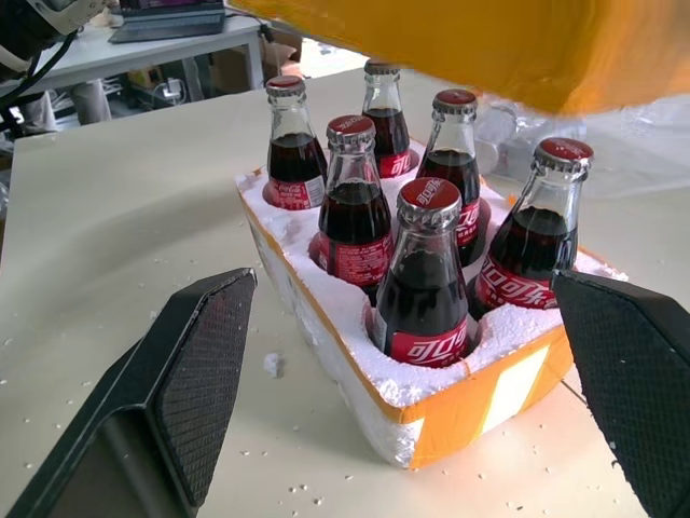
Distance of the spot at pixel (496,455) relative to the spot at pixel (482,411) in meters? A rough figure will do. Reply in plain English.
Straight-line distance, the spot at pixel (482,411) to the spot at pixel (496,455): 0.05 meters.
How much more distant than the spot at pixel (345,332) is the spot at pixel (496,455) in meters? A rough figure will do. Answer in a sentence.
The front-to-back separation from the spot at pixel (345,332) back to the spot at pixel (496,455) is 0.04 meters.
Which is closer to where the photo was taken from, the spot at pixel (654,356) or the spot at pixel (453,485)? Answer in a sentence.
Between the spot at pixel (654,356) and the spot at pixel (453,485), the lens is nearest to the spot at pixel (654,356).
